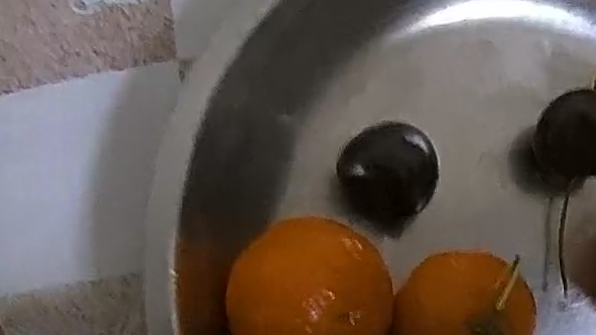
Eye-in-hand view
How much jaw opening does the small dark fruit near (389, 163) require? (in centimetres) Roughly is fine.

The small dark fruit near (389, 163): about 3 centimetres.

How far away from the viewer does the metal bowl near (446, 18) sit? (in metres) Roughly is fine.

0.19 metres.

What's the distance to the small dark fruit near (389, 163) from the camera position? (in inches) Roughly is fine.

6 inches.

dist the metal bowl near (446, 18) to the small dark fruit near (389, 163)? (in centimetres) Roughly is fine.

Estimated: 6 centimetres.

